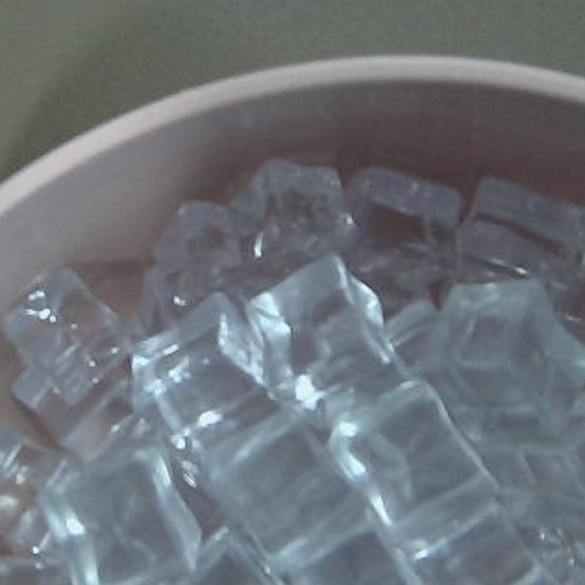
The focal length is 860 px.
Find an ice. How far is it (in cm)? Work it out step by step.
Location: (119, 522)
Edges: (92, 459), (145, 584)
Apparent size = sqrt((145 - 92)**2 + (584 - 459)**2) = 136 px
Real size ~ 2.6 cm
Distance from the camera = focal length * real size / apparent size = 860 * 2.6 / 136 = 16.4 cm
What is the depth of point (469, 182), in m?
0.17
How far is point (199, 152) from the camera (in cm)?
14.3
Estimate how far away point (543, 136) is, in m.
0.14
